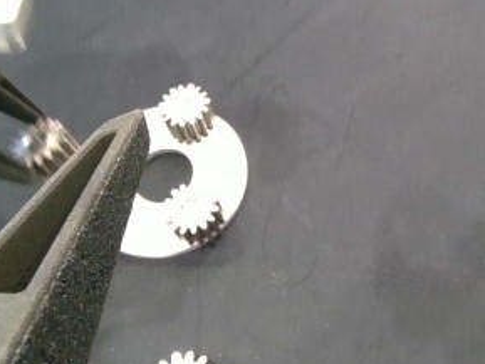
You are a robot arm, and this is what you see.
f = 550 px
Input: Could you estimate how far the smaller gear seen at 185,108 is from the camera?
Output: About 0.433 m.
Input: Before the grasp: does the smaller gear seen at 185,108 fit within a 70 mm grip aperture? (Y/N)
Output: Y.
